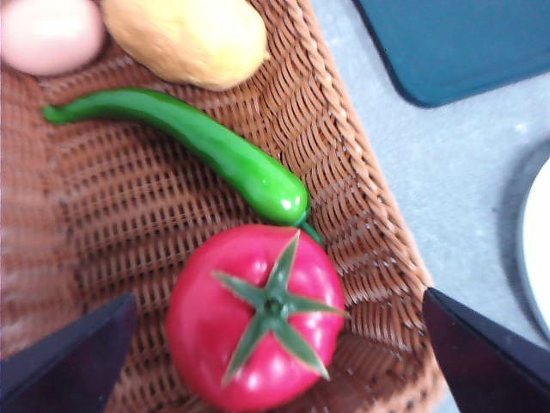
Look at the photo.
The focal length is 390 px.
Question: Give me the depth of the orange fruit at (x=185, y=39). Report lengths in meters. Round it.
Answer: 0.20

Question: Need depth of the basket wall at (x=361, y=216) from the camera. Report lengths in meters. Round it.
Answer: 0.20

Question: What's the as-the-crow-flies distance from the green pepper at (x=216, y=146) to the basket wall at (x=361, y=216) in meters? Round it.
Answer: 0.09

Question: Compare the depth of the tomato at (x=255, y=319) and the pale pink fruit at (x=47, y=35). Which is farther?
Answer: pale pink fruit

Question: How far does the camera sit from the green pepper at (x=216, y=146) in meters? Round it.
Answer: 0.21

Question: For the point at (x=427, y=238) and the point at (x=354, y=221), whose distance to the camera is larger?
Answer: point at (x=427, y=238)

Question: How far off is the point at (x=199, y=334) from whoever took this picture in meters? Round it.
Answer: 0.15

